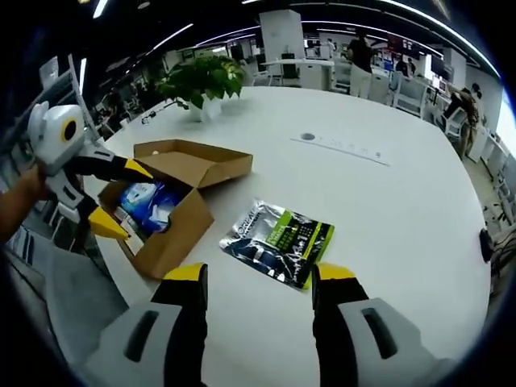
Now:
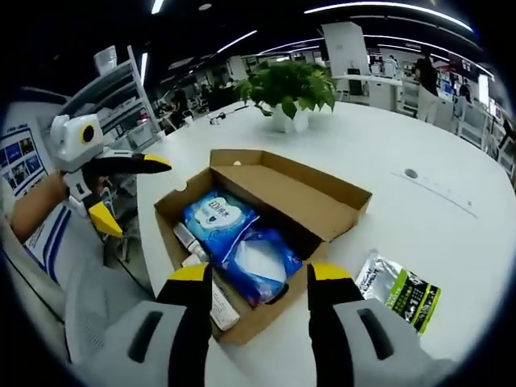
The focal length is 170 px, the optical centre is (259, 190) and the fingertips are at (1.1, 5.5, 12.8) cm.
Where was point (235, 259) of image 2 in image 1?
[149, 217]
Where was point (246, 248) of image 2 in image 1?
[156, 209]
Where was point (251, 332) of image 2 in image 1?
[153, 256]
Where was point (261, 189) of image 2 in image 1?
[167, 167]
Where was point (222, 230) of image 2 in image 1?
[142, 201]
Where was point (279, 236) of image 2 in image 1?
[175, 195]
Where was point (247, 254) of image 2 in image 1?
[157, 212]
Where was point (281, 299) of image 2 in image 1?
[170, 229]
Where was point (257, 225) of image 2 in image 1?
[163, 192]
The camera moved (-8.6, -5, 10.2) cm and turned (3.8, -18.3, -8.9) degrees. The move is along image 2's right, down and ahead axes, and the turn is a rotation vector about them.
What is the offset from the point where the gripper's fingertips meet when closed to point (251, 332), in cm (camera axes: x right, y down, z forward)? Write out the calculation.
Match in image 1: (153, 256)
Lens distortion: too large to triangulate
Depth: about 14.9 cm
Right of the camera: about -0.9 cm
Down from the camera: about 16.8 cm
Offset = (right, down, depth) - fingertips = (-0.9, 16.8, 14.9) - (1.1, 5.5, 12.8) = (-2.0, 11.3, 2.1) cm
Between the fingers? no
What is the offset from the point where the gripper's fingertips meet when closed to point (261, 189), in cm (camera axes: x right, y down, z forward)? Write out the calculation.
Match in image 1: (167, 167)
Lens distortion: too large to triangulate
Depth: about 28.3 cm
Right of the camera = (x - centre x) * depth / focal length = (261 - 259) * 28.3 / 170 = 0.3 cm
Down from the camera = (y - centre y) * depth / focal length = (189 - 190) * 28.3 / 170 = -0.2 cm
Offset = (right, down, depth) - fingertips = (0.3, -0.2, 28.3) - (1.1, 5.5, 12.8) = (-0.8, -5.7, 15.5) cm
Between the fingers? no
